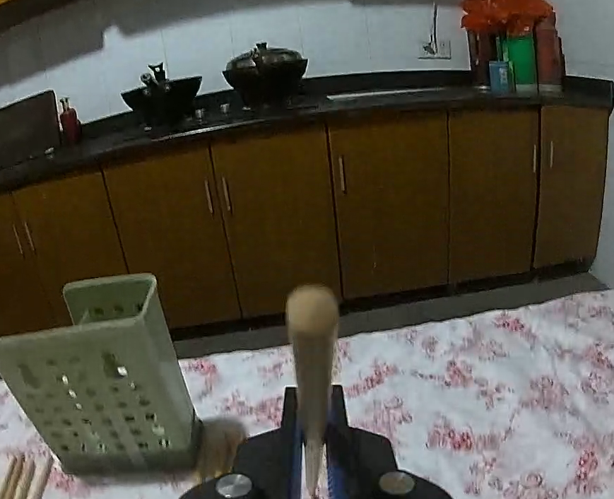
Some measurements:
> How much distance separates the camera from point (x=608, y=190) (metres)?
1.518
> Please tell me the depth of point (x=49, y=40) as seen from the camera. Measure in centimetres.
161.9
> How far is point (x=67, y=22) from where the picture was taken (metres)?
1.605
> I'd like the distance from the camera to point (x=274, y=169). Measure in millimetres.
1404
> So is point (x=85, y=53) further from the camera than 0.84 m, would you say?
yep
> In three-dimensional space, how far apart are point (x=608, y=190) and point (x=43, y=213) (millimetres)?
2234
